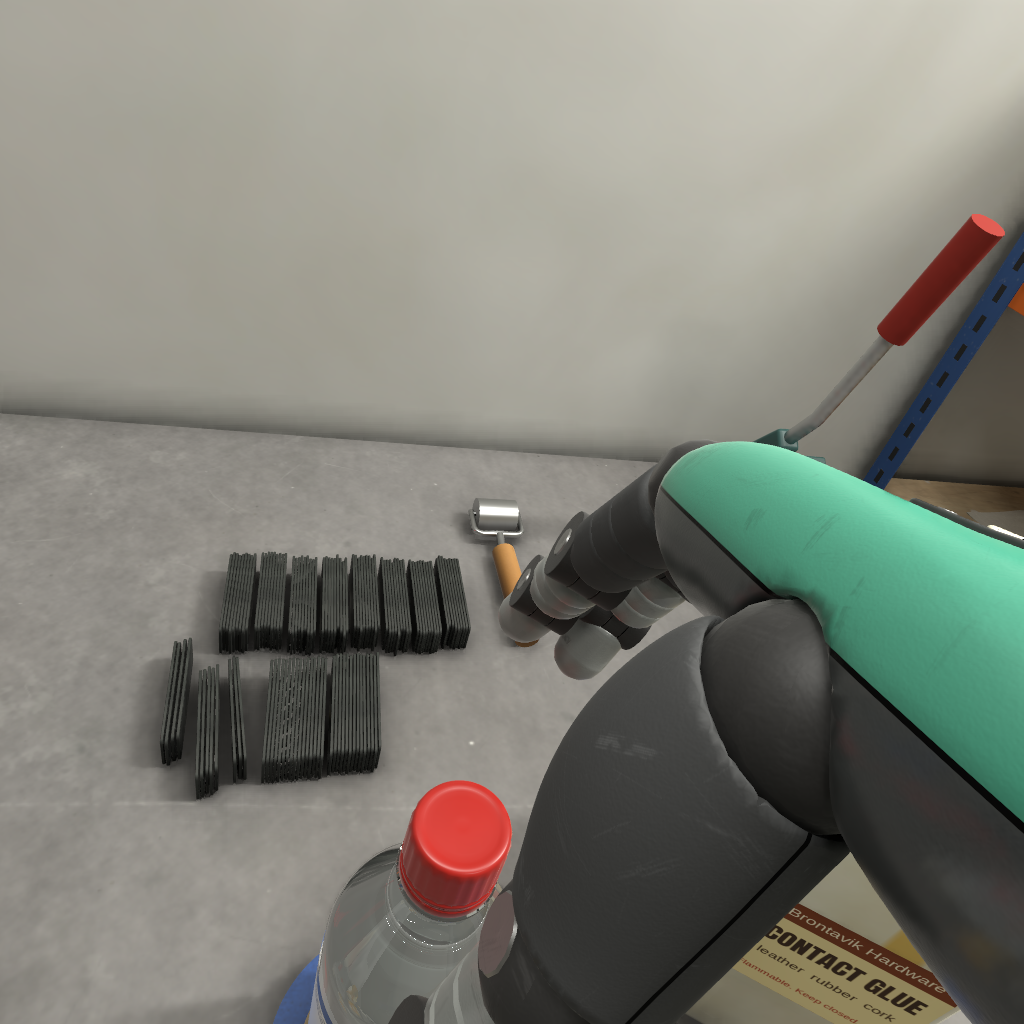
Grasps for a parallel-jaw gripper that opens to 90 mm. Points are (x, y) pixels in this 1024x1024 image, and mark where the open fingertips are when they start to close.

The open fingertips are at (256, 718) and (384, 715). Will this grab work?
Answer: Yes

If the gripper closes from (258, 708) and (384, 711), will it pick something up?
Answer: Yes

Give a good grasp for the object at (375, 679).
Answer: [[256, 721], [385, 719]]

